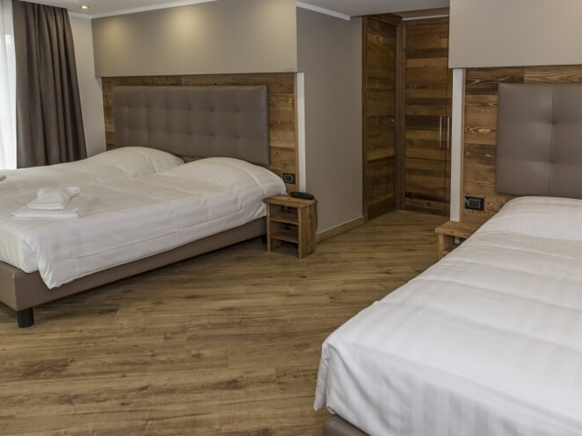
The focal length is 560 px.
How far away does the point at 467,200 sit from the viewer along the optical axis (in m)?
3.56

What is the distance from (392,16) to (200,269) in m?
3.07

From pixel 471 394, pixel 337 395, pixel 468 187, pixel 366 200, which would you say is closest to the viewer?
pixel 471 394

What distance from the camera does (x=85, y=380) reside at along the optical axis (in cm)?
256

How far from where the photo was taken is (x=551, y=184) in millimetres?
3204

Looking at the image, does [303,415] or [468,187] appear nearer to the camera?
[303,415]

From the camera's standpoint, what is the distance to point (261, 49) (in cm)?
440

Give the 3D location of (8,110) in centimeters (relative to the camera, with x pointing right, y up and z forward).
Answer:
(-258, 98, 512)

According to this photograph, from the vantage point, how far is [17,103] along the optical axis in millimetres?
5072

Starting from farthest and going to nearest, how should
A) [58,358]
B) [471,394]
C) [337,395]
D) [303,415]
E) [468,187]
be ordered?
[468,187], [58,358], [303,415], [337,395], [471,394]

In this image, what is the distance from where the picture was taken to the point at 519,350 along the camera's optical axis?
1562mm

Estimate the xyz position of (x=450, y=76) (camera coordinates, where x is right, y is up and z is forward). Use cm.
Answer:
(152, 135, 532)

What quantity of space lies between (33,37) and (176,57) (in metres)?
1.33

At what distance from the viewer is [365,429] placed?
167 centimetres

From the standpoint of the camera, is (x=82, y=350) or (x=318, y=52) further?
(x=318, y=52)

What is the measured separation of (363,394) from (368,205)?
373 centimetres

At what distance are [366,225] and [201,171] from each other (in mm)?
1662

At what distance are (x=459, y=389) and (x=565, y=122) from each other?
86.5 inches

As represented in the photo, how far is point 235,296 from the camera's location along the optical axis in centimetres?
357

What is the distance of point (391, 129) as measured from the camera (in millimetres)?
5581

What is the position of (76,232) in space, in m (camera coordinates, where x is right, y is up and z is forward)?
(-1.23, -0.08, 3.23)

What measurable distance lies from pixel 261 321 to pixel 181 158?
263 cm

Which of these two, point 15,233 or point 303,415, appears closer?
point 303,415
